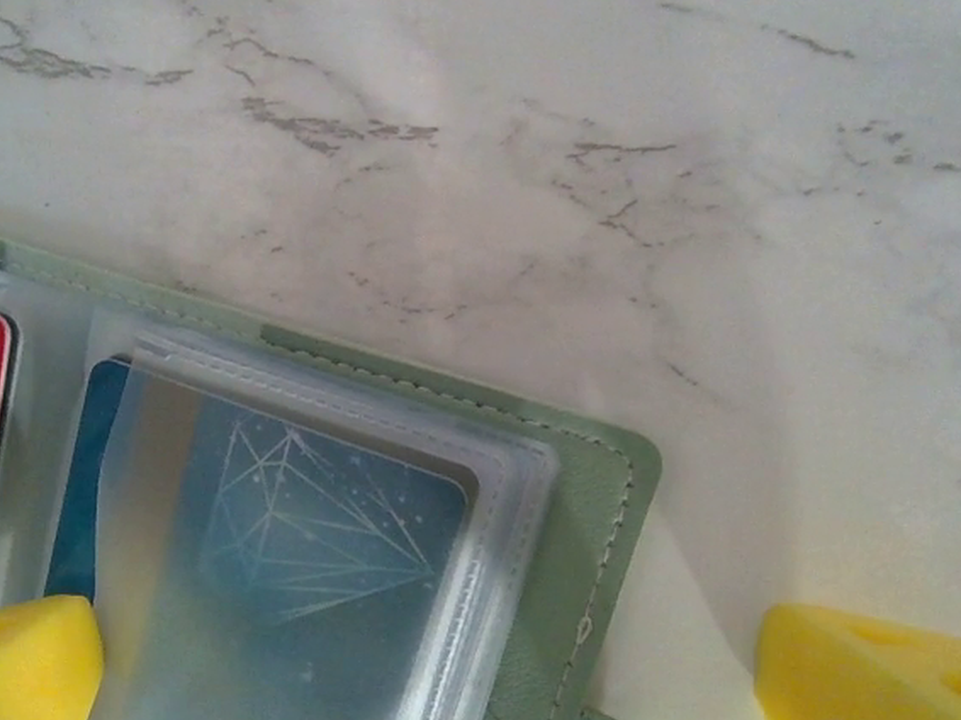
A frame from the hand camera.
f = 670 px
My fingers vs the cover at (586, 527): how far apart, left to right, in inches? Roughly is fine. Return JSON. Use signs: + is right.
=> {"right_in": 1}
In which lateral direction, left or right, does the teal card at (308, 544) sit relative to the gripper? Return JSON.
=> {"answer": "left"}
